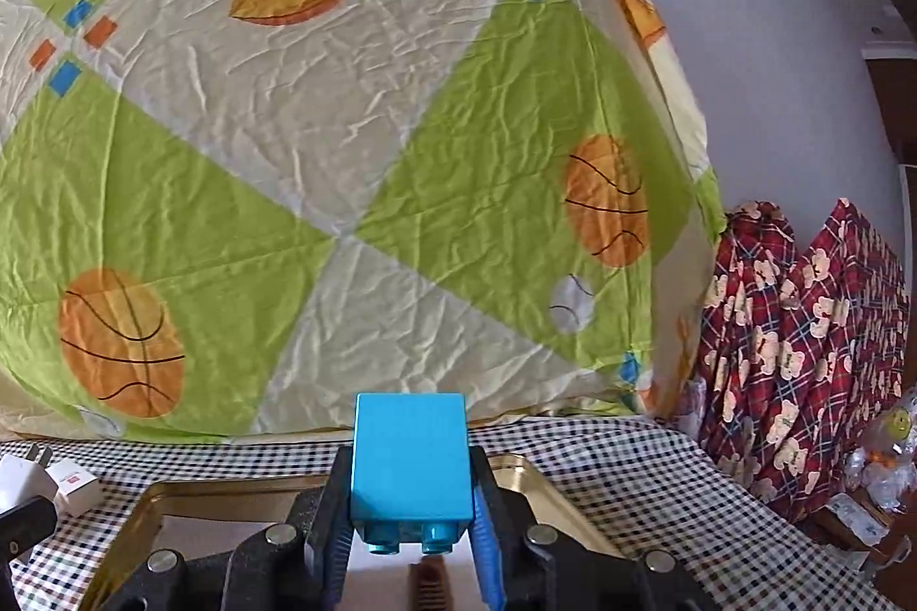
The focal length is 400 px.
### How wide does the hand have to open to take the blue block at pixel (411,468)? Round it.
about 3 cm

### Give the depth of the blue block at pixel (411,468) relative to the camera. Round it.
about 10 cm

